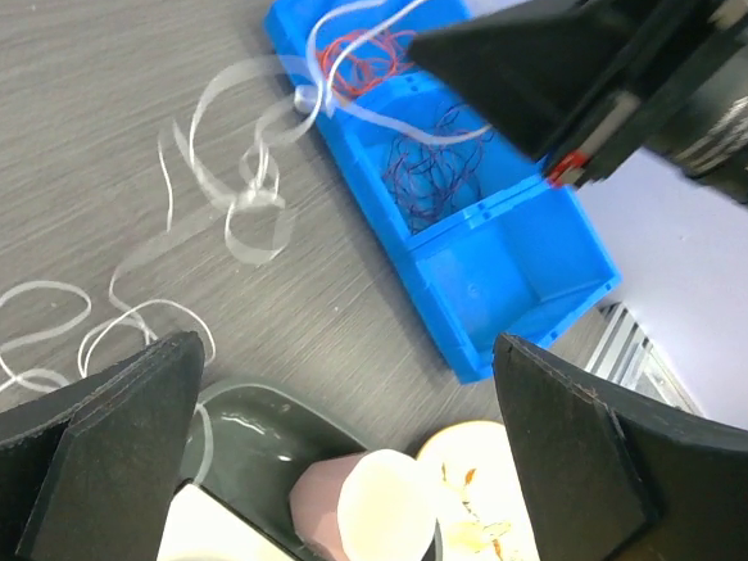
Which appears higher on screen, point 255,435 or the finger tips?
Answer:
the finger tips
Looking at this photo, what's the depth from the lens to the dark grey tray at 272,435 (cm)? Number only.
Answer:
43.4
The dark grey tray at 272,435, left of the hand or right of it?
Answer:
left
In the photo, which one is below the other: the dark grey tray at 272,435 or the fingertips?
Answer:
the dark grey tray at 272,435
